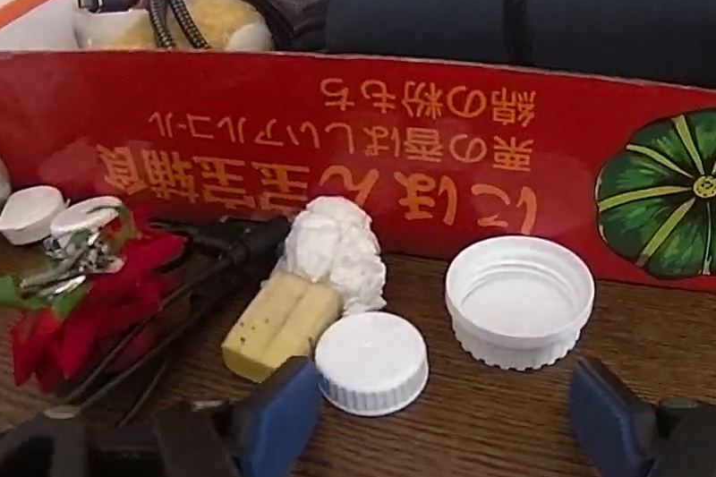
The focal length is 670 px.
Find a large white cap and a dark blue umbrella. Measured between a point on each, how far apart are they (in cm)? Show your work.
Large white cap: at (521, 302), depth ≈ 18.0 cm
Dark blue umbrella: at (561, 24), depth ≈ 15.6 cm
Gap in the image plane ≈ 7.0 cm
Depth gap = 18.0 - 15.6 = 2.4 cm
Distance = √(gap in the image plane² + depth gap²) = √(7.0² + 2.4²) = 7.4 cm
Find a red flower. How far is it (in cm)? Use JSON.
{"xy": [87, 319], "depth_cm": 14.8}
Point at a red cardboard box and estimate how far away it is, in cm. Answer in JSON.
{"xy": [355, 158], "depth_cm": 19.5}
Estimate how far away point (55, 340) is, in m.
0.15
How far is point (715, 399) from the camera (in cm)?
16.8
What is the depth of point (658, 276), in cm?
20.2
